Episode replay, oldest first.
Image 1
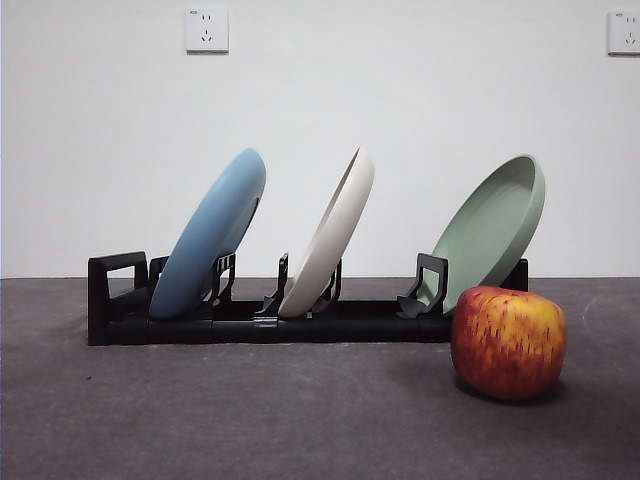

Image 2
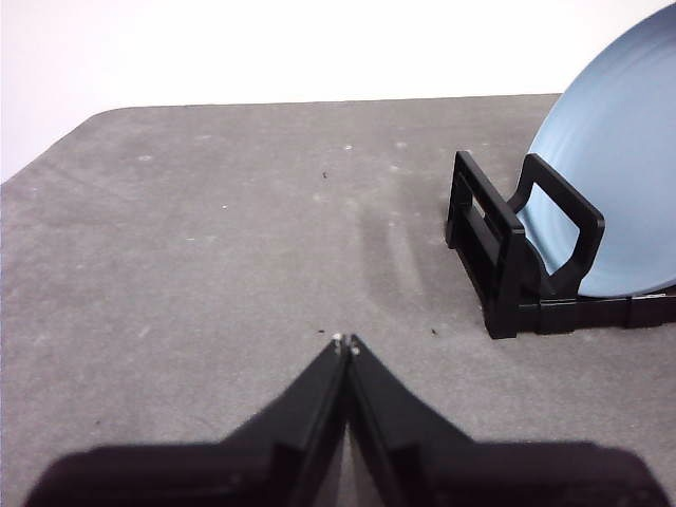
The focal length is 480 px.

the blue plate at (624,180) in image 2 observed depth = 332 millimetres.
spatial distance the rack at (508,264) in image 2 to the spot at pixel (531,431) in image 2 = 90 millimetres.
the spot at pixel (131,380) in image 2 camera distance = 275 millimetres.
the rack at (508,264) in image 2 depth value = 276 millimetres.
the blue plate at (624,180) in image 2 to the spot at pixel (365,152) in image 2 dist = 292 millimetres.
